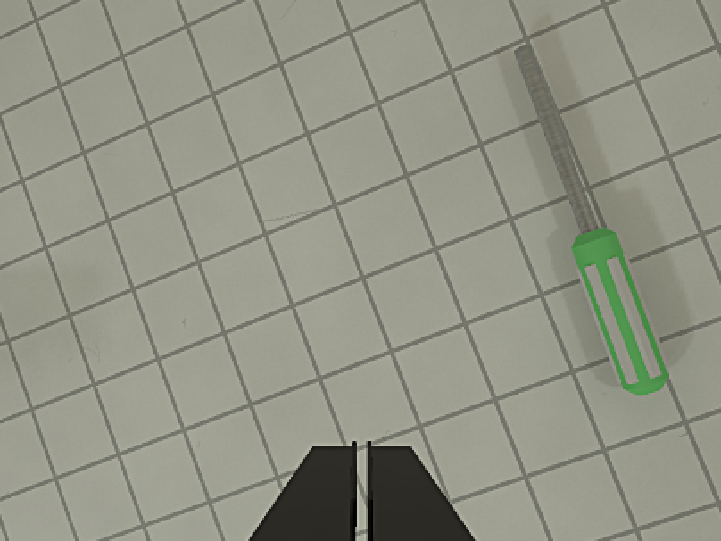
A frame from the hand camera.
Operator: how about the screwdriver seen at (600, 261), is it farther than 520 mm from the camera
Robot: Nope.
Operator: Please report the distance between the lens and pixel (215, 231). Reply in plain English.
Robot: The depth is 277 mm.
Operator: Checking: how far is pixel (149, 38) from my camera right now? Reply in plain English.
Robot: 281 mm from the camera.
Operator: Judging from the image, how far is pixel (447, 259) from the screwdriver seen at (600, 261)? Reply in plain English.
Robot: They're about 51 mm apart.
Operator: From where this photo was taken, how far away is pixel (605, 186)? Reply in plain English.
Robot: Around 251 mm.
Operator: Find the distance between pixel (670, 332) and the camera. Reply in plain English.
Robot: I'd estimate 248 mm.
